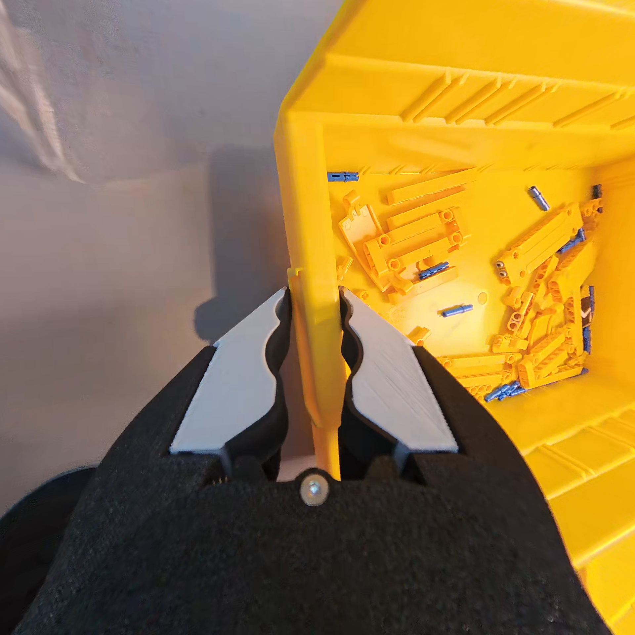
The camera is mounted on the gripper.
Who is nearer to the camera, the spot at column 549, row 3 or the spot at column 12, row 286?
The spot at column 549, row 3.
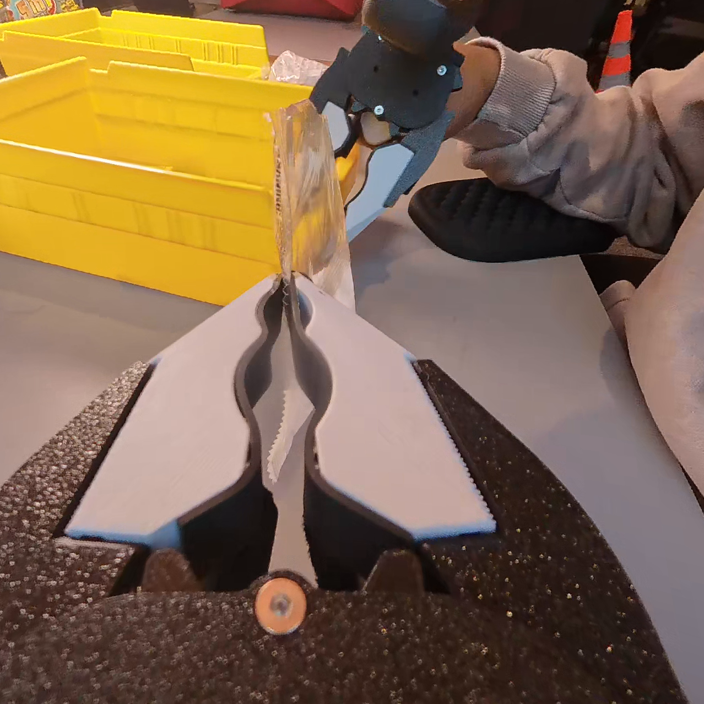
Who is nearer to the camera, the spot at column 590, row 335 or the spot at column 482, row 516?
The spot at column 482, row 516.
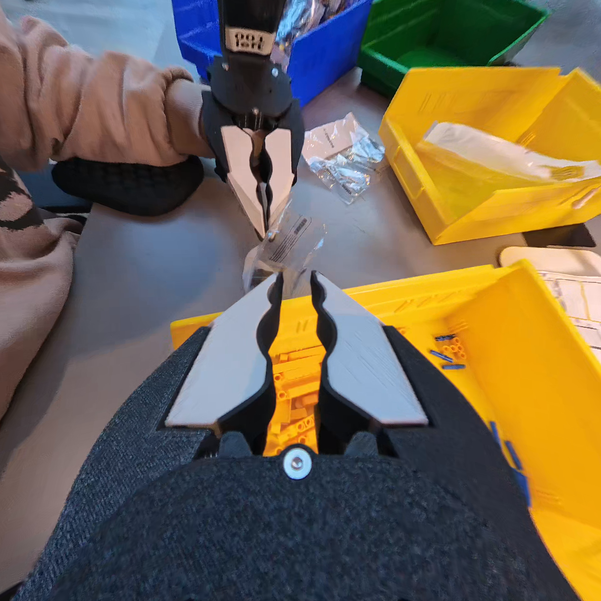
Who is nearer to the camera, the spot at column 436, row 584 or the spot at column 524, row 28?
The spot at column 436, row 584.
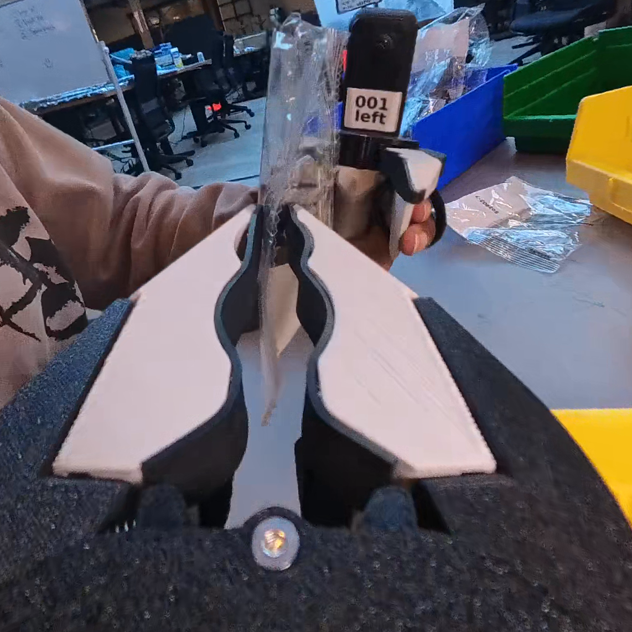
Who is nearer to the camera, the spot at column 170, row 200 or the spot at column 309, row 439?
The spot at column 309, row 439.
